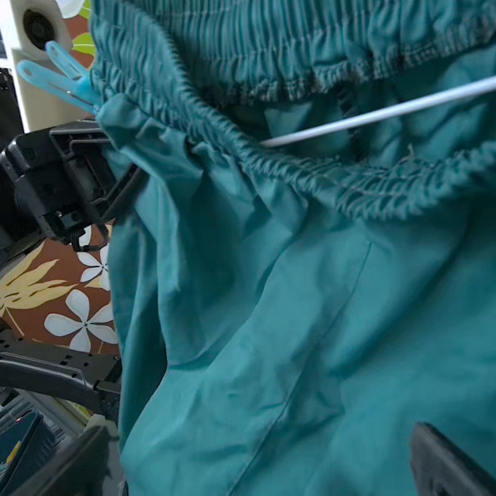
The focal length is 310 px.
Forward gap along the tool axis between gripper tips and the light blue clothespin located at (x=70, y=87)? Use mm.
Roughly 155 mm ahead of the tips.
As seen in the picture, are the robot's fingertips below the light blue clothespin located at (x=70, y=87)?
Yes.
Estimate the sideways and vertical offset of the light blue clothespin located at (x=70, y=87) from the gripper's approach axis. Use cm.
Shift 12.0 cm to the left and 9.6 cm up.
